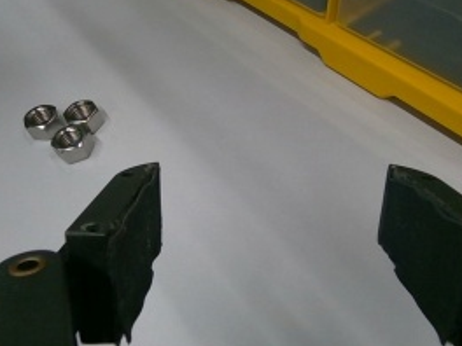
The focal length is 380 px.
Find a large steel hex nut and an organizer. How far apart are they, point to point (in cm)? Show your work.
Large steel hex nut: pixel (83, 112), depth ~ 24.7 cm
Organizer: pixel (459, 30), depth ~ 19.8 cm
Offset across the image ~ 21.9 cm
Depth offset = 24.7 - 19.8 = 4.9 cm
Total distance = sqrt(offset across the image**2 + depth offset**2) = sqrt(21.9**2 + 4.9**2) = 22.4 cm
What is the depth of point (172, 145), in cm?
23.7
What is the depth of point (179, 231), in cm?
19.9
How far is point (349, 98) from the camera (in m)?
0.249
